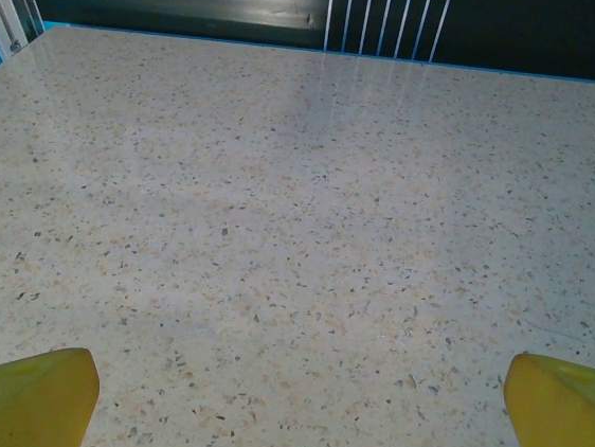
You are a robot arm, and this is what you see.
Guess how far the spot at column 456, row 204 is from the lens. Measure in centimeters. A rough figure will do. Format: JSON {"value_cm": 26}
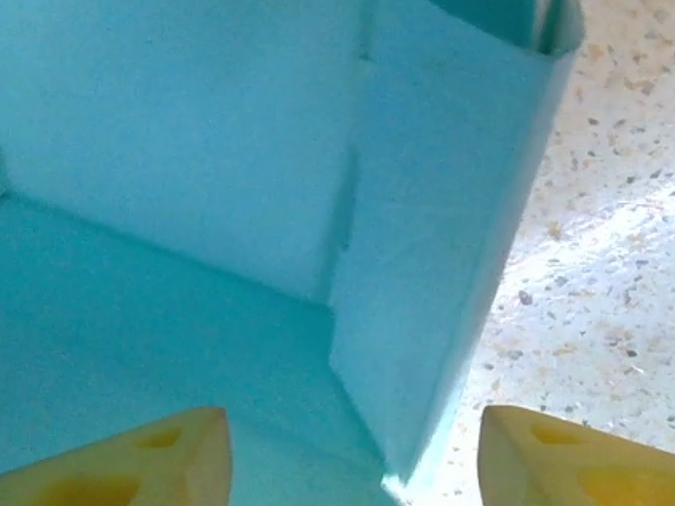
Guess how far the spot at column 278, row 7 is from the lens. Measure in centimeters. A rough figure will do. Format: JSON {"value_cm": 13}
